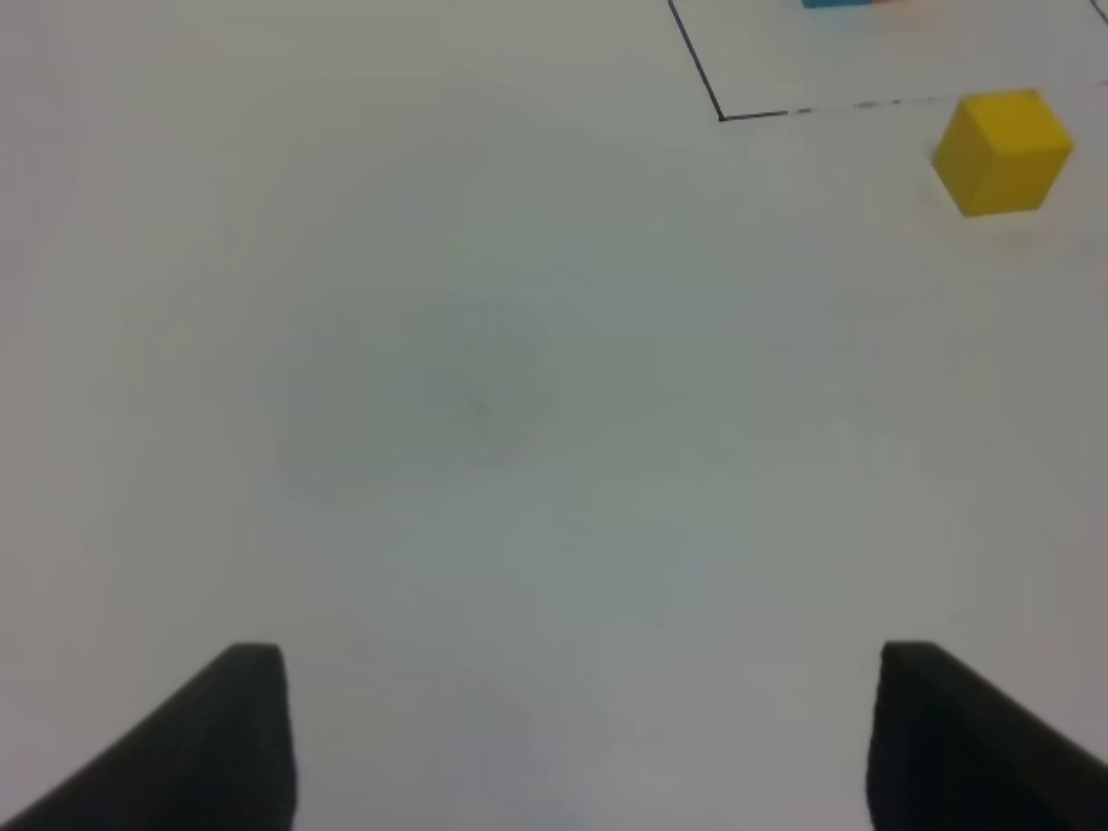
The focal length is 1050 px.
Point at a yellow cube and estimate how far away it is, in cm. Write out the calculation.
Location: (1001, 154)
Opposite edges: (997, 95), (1009, 210)
Size in the image = √((1009 - 997)² + (210 - 95)²) = 116 px
Real size ≈ 5.0 cm
Distance from the camera = focal length × real size / size in the image = 1050 × 5.0 / 116 = 45.3 cm
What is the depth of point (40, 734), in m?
0.341
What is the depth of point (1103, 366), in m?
0.431
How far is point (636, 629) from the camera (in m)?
0.364
